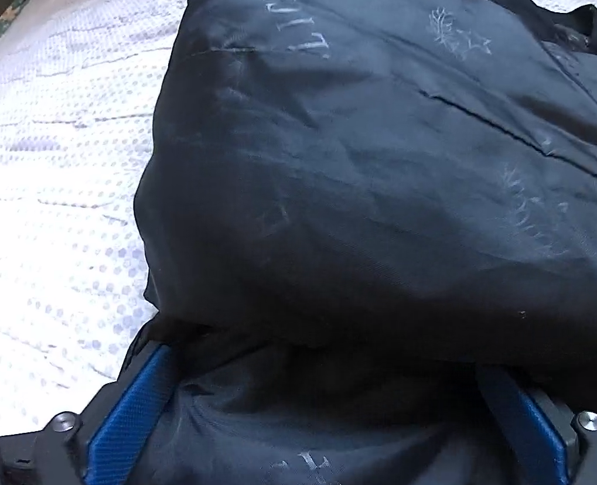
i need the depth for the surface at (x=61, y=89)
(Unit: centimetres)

23.2 centimetres

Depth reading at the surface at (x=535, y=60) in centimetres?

10.1 centimetres

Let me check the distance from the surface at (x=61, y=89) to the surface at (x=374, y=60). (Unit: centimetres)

27.6 centimetres

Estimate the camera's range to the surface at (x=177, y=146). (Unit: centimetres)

7.8 centimetres

